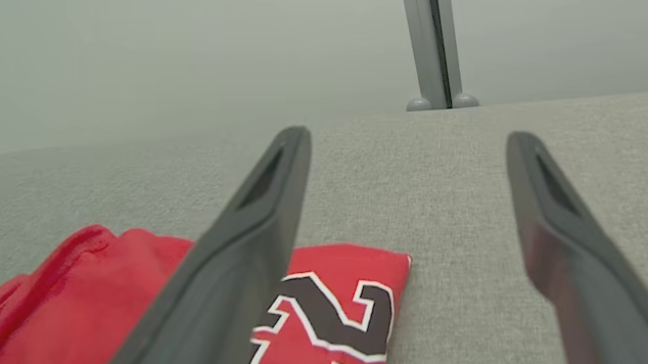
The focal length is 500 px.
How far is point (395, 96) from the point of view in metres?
0.751

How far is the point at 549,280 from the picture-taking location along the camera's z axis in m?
0.078

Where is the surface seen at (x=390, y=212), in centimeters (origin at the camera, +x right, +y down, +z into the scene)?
(4.3, 1.9, 32.2)

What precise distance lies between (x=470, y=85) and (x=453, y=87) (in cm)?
2.7

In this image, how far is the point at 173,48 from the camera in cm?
82.7

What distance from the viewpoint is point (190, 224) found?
0.374 meters

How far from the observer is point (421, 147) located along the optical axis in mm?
388

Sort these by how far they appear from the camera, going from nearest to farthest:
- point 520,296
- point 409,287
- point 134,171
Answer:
point 520,296, point 409,287, point 134,171

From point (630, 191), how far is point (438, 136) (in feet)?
0.514

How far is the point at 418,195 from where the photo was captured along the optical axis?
0.330 metres

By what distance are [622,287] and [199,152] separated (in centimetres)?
45.1

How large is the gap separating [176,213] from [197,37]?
1.591ft

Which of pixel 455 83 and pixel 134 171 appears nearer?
pixel 134 171

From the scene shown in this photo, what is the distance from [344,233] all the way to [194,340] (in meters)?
0.250

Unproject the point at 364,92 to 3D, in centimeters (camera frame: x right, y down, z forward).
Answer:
(6.1, -13.8, 76.3)

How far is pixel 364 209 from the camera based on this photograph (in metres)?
0.334

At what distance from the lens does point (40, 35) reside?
0.896 metres

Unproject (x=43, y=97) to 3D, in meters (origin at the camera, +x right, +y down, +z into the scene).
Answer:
(-0.501, -0.157, 0.980)

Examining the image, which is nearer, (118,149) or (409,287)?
(409,287)

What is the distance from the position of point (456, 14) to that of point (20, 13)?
71.9 centimetres

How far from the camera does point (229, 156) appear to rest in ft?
1.507

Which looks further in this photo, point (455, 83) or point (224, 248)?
point (455, 83)

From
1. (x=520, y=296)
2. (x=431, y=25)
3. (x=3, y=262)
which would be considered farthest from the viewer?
(x=431, y=25)
